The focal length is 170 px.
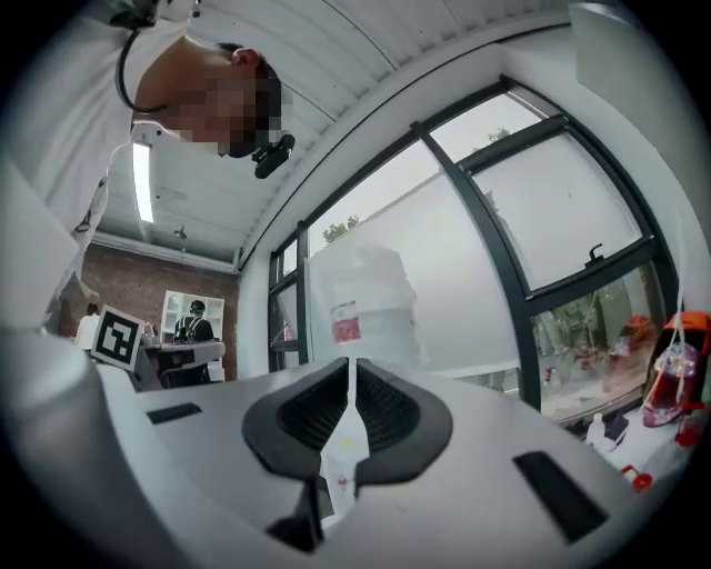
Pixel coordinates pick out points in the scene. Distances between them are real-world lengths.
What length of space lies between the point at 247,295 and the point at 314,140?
2376mm

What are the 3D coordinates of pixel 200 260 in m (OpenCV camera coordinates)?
(-2.669, -0.261, 2.252)

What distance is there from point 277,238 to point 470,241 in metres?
2.387

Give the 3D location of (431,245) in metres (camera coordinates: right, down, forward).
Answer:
(0.450, -0.184, 0.939)

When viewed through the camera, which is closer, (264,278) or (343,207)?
(343,207)

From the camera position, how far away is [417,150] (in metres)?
1.122

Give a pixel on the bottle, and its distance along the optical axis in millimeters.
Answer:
(366, 301), 418 millimeters

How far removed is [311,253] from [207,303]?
216.1 cm

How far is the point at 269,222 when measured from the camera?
209.0cm

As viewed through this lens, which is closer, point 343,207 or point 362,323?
point 362,323

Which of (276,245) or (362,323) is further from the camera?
(276,245)

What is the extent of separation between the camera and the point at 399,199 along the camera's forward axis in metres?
1.154

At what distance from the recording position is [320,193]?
1720 millimetres

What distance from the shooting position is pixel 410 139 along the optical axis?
3.738ft

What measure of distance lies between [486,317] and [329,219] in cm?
165.3

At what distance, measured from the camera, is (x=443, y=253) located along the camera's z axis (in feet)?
2.885

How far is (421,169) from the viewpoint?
1072mm

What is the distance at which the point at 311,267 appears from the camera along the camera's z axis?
182.4 centimetres
